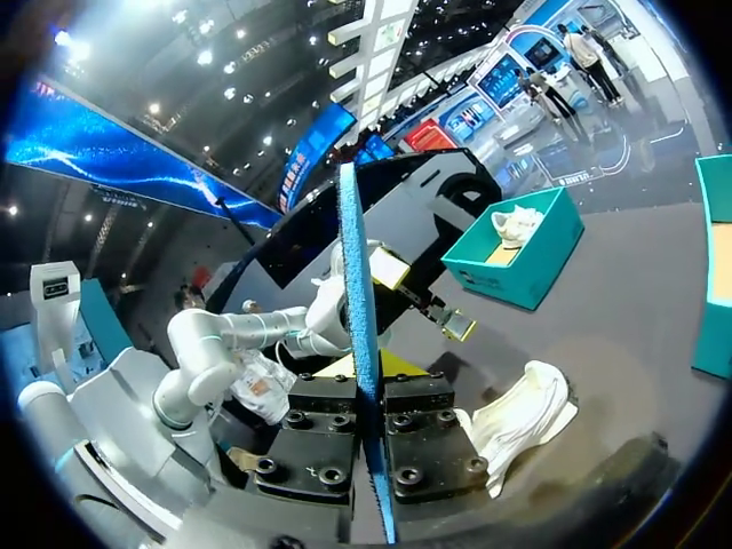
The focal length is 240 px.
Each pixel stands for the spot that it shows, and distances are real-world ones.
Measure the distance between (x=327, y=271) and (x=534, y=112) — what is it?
5.810 metres

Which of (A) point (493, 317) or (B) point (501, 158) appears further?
(B) point (501, 158)

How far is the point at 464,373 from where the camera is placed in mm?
492

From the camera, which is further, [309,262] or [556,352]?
[309,262]

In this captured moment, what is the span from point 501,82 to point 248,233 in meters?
8.017

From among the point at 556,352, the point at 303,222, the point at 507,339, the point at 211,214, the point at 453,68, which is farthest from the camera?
the point at 453,68

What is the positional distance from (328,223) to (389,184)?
0.840m

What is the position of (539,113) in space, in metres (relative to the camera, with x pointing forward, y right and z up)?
(3.796, 3.901, 3.481)

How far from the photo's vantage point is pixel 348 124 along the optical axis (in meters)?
5.783

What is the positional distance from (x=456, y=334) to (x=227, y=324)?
500 mm

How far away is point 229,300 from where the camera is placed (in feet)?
8.583

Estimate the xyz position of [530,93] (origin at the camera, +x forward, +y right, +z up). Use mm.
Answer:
(3606, 3644, 3911)

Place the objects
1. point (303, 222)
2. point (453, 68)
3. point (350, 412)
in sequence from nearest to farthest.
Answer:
point (350, 412)
point (303, 222)
point (453, 68)

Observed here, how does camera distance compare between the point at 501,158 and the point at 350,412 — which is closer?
the point at 350,412

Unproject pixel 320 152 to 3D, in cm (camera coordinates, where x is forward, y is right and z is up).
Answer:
(581.0, -132.1, 291.6)

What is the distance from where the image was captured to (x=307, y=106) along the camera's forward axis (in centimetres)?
541.7

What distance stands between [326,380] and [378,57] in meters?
7.486

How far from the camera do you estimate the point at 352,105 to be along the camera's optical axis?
604.7cm

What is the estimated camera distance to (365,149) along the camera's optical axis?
20.514 ft

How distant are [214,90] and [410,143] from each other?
518.9 centimetres

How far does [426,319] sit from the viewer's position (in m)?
0.858

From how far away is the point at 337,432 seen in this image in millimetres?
65

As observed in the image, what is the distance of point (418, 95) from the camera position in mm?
6314
